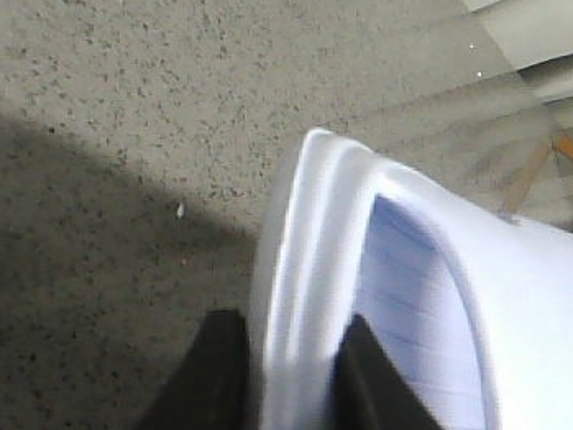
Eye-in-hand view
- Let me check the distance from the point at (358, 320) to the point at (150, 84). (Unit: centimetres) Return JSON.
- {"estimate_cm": 19.4}
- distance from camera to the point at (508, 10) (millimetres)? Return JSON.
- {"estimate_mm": 794}
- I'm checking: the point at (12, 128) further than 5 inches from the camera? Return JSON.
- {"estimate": true}
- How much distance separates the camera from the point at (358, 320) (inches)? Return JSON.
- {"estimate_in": 4.4}
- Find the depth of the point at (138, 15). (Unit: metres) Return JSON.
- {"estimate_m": 0.287}
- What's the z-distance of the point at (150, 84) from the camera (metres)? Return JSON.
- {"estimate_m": 0.286}
